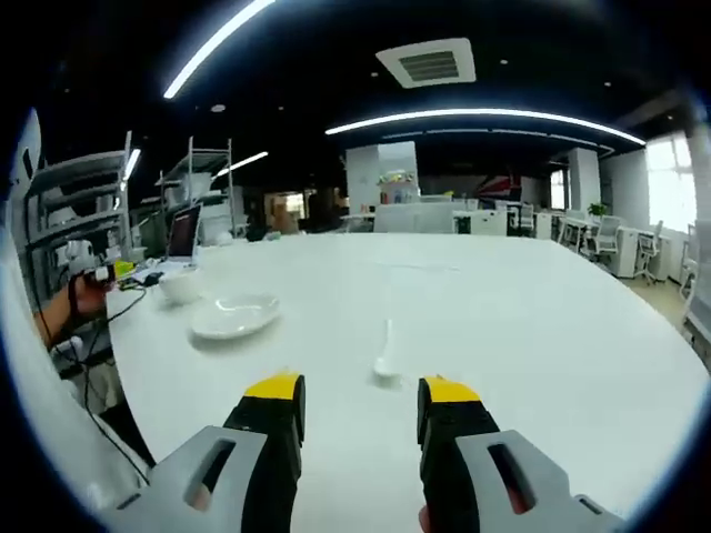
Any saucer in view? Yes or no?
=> Yes.
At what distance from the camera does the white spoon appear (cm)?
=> 23.8 centimeters.
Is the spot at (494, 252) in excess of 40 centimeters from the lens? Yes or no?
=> Yes.
